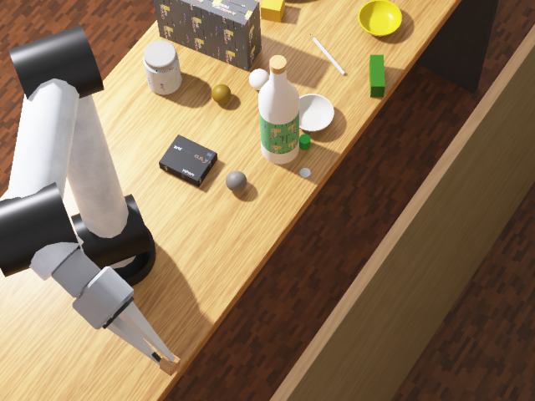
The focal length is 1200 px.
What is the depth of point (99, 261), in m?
2.157
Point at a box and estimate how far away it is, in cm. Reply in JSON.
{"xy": [213, 27], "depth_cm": 239.2}
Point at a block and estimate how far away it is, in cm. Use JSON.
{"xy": [377, 76], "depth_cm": 241.3}
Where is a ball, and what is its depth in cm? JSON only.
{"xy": [258, 78], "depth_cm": 241.7}
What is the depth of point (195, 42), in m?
2.472
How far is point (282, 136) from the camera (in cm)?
227.7
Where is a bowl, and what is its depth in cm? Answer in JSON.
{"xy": [314, 113], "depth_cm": 241.9}
